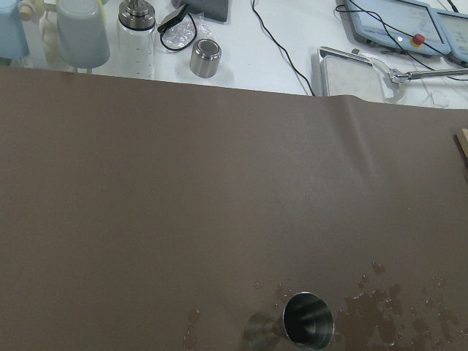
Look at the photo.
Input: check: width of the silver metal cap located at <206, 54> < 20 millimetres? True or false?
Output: False
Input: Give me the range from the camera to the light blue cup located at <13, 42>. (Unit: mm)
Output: Roughly 475 millimetres
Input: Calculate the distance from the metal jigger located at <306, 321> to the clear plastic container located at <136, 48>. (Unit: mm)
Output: Roughly 440 millimetres
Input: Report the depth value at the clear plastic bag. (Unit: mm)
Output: Roughly 716 millimetres
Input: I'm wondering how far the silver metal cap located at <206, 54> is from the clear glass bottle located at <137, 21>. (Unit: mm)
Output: Roughly 186 millimetres
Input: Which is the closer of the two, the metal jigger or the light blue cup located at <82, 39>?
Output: The metal jigger
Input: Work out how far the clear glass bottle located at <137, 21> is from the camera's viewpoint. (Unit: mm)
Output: Roughly 485 millimetres
